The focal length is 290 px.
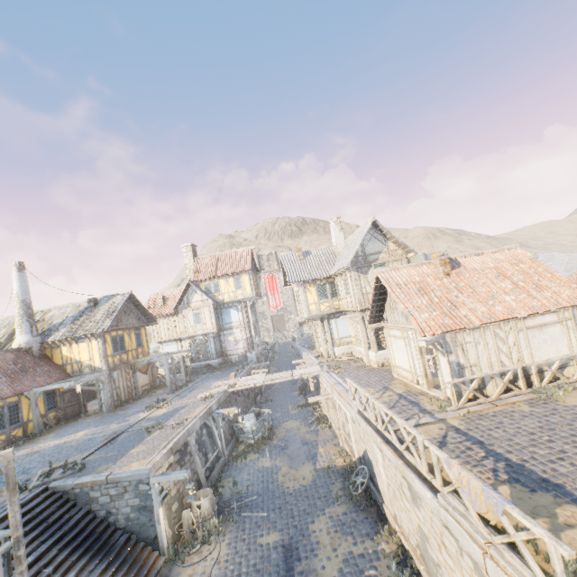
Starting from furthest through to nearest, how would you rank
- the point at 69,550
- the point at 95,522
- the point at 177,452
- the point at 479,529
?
the point at 177,452 > the point at 95,522 > the point at 69,550 > the point at 479,529

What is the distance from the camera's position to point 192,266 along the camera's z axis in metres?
34.4

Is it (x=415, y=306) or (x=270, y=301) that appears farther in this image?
(x=270, y=301)

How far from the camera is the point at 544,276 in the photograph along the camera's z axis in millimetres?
13250

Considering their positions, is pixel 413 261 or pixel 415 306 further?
pixel 413 261

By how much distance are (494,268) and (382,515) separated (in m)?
11.9

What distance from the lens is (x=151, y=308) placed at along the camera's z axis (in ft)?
113

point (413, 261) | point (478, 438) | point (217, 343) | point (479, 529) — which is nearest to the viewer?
point (479, 529)

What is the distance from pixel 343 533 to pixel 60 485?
10820 mm

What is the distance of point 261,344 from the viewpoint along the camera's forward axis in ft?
113

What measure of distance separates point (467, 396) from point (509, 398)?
1668 millimetres

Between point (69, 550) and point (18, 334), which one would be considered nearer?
point (69, 550)

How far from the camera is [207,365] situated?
30625mm

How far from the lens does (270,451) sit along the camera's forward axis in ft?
57.4

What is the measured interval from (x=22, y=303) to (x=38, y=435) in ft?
31.4

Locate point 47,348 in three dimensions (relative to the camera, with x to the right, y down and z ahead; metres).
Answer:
(-18.26, 4.54, 21.84)

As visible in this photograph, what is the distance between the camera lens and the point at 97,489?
11.0 meters

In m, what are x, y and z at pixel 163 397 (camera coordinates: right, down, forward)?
(-9.76, 8.49, 22.55)

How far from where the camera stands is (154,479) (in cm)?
1080

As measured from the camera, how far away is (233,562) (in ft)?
32.9

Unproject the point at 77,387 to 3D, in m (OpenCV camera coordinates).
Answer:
(-13.25, 6.19, 18.08)

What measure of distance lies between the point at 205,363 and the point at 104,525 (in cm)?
2070

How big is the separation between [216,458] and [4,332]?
21222mm
